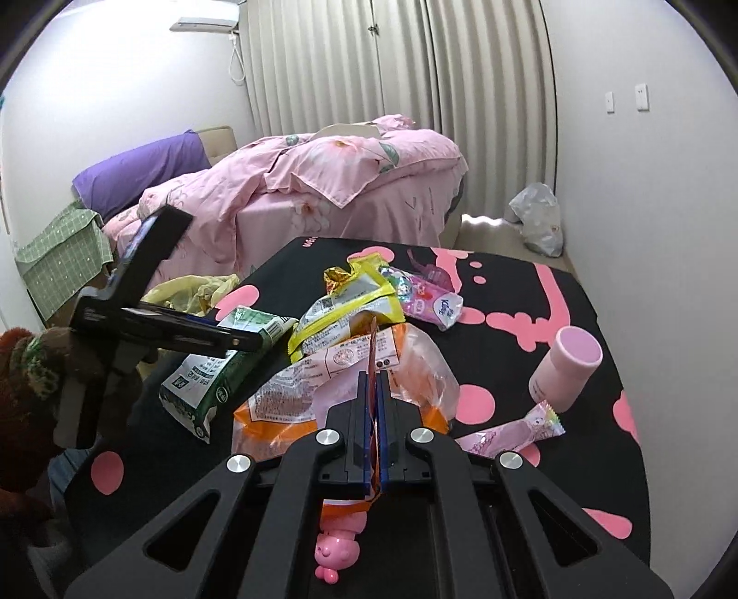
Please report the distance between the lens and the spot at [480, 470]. 0.07m
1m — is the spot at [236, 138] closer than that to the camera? no
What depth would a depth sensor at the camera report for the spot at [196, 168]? 1.79m
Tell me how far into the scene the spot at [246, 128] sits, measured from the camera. 2.27m
